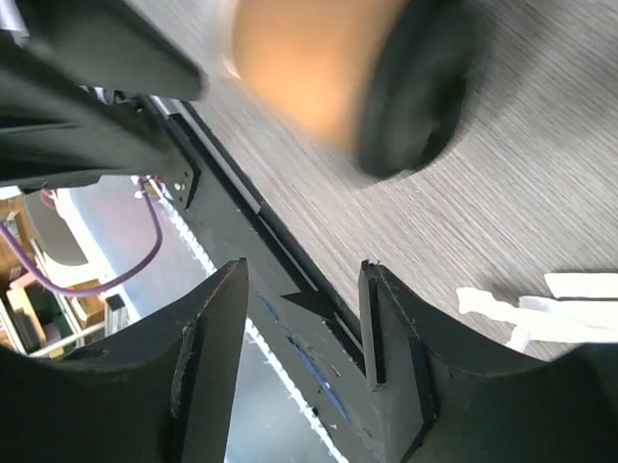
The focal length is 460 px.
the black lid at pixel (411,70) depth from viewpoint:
6.0 inches
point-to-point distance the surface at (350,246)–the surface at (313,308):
3.4 inches
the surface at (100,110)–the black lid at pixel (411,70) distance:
4.2 inches
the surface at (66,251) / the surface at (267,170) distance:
42.7 inches
